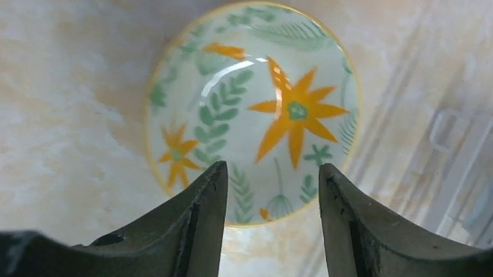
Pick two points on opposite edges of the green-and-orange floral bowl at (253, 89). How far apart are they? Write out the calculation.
Actual span: about 11.9 cm
Edge pixels: (159, 65), (347, 159)
Apparent span = sqrt((347 - 159)^2 + (159 - 65)^2) = 210 px
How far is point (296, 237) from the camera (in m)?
0.296
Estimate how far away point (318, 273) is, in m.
0.313
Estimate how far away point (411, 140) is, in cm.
31.6
